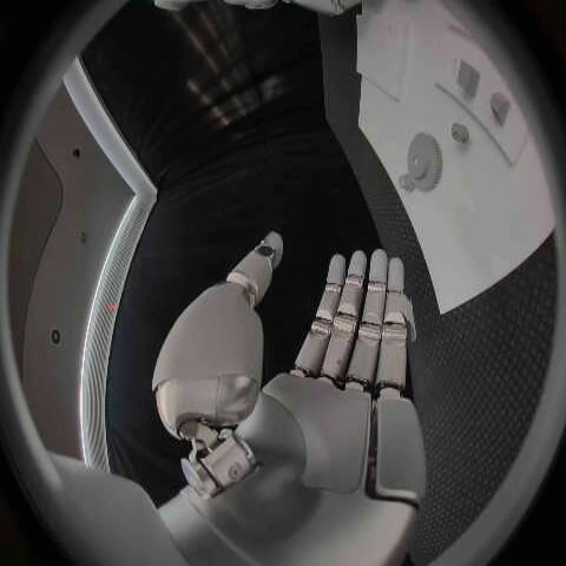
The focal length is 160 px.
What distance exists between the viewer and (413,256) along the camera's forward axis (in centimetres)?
21.2

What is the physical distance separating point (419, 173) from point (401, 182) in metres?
0.045

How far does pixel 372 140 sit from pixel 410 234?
181 mm

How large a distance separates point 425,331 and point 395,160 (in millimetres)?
227

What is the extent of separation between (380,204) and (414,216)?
0.387ft

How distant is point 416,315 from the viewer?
8.38 inches

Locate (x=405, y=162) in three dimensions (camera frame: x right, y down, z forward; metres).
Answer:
(0.180, -0.147, 0.178)

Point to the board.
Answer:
[497,225]

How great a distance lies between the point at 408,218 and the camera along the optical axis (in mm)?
209

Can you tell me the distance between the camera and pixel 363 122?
264 mm

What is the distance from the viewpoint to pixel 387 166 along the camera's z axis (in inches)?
9.15

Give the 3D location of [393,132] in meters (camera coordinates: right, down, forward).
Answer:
(0.173, -0.195, 0.182)

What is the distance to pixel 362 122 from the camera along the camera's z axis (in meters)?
0.267

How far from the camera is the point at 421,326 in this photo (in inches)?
7.94

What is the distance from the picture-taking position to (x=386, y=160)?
0.230m
